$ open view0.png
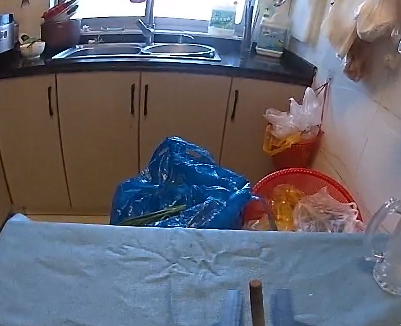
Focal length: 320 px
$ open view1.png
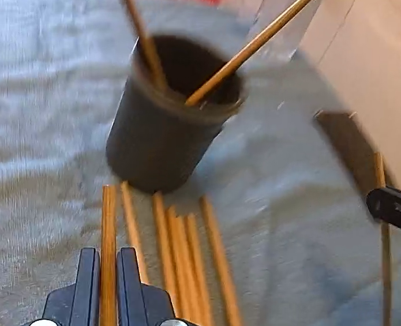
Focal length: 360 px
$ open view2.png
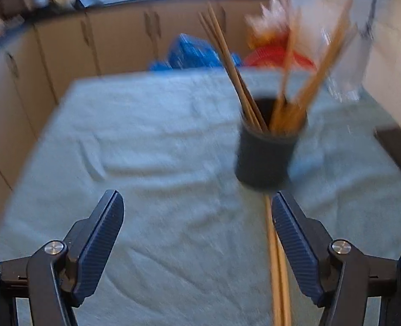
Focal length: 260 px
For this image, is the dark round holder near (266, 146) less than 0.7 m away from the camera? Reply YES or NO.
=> YES
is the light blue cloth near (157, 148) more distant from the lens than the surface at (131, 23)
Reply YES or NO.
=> NO
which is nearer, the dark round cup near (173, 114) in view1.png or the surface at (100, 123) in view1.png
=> the dark round cup near (173, 114) in view1.png
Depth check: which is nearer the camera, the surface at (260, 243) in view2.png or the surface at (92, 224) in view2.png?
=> the surface at (92, 224) in view2.png
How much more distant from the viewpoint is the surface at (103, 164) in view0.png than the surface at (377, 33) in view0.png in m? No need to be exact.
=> 0.7 m
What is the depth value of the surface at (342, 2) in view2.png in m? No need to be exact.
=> 0.7 m
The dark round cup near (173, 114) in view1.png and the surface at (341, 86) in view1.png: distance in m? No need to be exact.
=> 0.6 m
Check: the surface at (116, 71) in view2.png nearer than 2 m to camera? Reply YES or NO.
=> YES
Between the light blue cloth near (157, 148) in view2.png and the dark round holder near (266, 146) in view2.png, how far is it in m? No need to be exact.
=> 0.2 m
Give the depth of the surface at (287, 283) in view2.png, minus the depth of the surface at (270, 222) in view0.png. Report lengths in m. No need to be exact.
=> -0.5 m
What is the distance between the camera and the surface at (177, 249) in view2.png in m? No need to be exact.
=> 0.3 m
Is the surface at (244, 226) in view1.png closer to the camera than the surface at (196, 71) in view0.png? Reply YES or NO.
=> YES
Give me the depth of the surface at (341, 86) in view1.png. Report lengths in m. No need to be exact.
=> 0.7 m
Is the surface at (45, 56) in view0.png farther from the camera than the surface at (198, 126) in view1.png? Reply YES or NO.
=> YES
